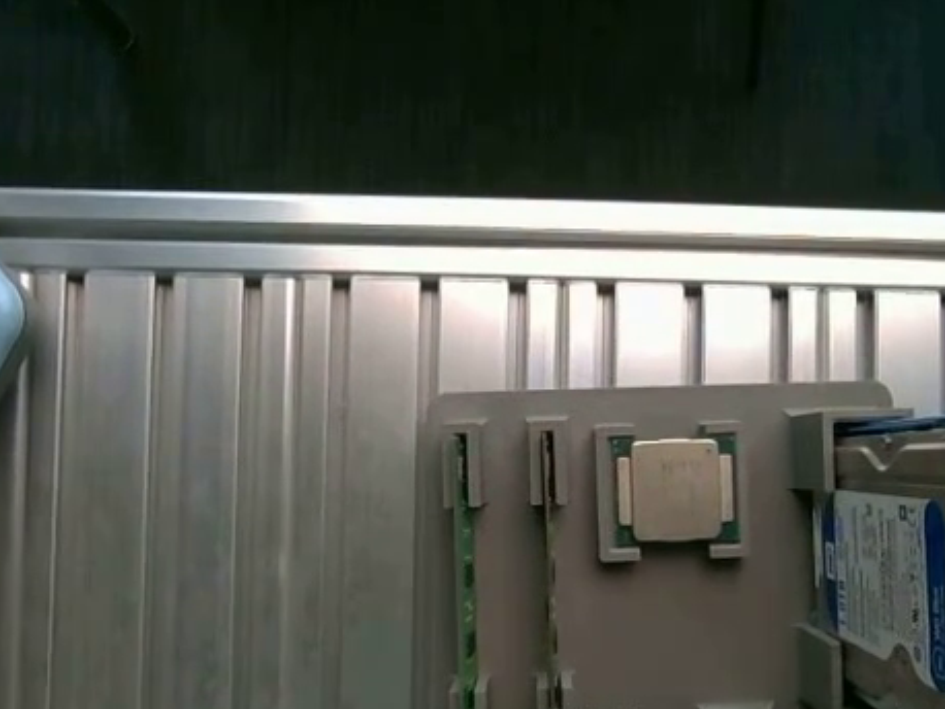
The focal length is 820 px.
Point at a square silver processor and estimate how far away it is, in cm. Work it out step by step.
Pixel: (675, 473)
Endpoints: (675, 439), (678, 540)
Size in the image = sqrt((678 - 675)**2 + (540 - 439)**2) = 101 px
Physical size ~ 4.3 cm
Distance from the camera = focal length * physical size / size in the image = 820 * 4.3 / 101 = 34.9 cm
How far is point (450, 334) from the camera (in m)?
0.369
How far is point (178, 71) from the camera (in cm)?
122.3
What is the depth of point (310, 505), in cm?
36.5
